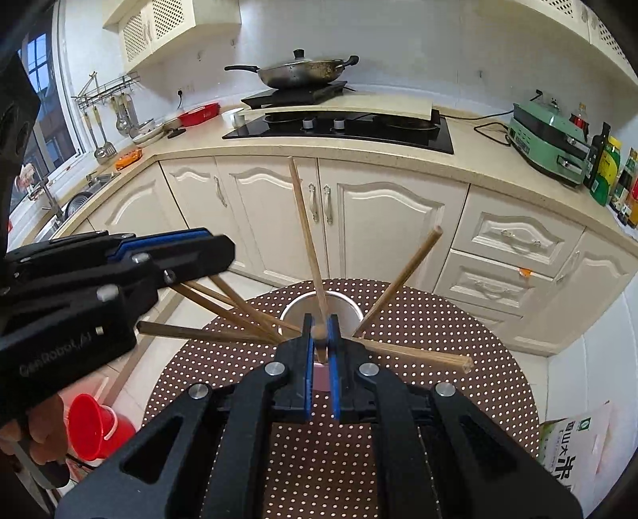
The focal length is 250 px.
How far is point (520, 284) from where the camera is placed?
57.9 cm

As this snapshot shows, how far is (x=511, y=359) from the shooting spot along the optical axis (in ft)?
0.82

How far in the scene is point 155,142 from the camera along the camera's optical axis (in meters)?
1.03

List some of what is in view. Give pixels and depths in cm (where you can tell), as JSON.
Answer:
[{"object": "red funnel", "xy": [90, 423]}, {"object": "metal cup", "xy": [341, 310]}, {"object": "printed bag", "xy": [574, 443]}, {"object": "round desk", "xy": [485, 396], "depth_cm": 22.6}]

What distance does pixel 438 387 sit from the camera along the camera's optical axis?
0.07 m

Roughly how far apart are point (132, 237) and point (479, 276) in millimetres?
809

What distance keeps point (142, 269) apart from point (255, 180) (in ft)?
2.47

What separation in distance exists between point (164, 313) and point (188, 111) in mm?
1267

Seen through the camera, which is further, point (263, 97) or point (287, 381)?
point (263, 97)

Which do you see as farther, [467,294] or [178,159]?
[178,159]

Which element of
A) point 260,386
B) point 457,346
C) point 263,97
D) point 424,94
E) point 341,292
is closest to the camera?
point 260,386

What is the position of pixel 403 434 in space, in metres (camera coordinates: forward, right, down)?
(0.049, 0.022, 0.045)

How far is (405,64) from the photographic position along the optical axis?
714mm

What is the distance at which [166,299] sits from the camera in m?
1.14

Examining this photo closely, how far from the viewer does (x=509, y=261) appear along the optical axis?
0.56 metres

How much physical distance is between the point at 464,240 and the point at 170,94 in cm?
190.7

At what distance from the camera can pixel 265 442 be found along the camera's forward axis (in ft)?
0.17

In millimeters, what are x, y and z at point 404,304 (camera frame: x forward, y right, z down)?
(343, 126, 65)
